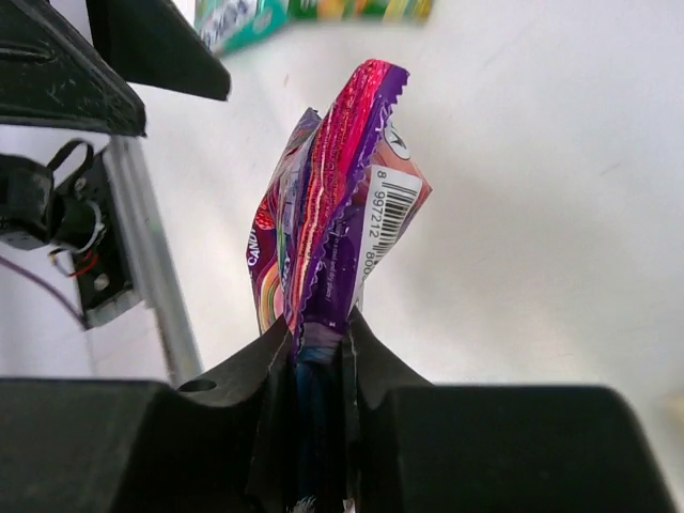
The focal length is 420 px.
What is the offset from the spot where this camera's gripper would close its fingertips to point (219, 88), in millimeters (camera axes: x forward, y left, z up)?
(76, 60, 111)

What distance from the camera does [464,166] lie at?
0.373 m

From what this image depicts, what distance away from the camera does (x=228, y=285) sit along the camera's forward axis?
1.445ft

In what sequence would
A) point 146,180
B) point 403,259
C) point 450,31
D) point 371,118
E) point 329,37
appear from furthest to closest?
point 146,180 > point 329,37 > point 450,31 > point 403,259 > point 371,118

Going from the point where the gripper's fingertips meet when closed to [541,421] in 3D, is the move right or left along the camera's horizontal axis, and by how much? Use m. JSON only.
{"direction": "right", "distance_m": 0.022}

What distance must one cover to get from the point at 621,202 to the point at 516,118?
111mm

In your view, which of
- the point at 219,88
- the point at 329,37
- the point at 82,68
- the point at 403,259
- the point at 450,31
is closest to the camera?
the point at 82,68

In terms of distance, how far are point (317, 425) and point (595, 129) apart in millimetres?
349

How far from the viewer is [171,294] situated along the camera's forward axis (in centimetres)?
46.9

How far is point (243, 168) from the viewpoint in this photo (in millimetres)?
467

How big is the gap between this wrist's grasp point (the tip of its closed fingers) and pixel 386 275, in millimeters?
234

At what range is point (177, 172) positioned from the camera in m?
0.503

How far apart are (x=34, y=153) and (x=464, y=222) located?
637mm

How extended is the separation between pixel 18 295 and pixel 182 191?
298 mm

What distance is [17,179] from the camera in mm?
414

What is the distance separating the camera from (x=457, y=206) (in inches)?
14.45

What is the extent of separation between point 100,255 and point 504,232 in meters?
0.468

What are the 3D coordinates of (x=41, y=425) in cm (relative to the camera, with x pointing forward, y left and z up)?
(3.2, 2.3, -1.2)

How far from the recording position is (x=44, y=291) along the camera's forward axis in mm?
552

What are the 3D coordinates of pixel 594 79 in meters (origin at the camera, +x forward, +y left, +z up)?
(0.346, -0.211, 0.153)

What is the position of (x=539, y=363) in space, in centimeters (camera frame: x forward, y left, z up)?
(31.7, -15.0, -7.7)

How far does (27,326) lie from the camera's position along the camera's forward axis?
1.808ft

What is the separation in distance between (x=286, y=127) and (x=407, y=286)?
0.223 metres

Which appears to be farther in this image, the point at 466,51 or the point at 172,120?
the point at 172,120

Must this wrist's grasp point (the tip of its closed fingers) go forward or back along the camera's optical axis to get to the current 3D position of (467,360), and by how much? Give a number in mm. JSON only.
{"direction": "forward", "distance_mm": 188}

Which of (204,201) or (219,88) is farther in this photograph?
(204,201)

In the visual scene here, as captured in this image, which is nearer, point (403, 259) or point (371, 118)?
point (371, 118)
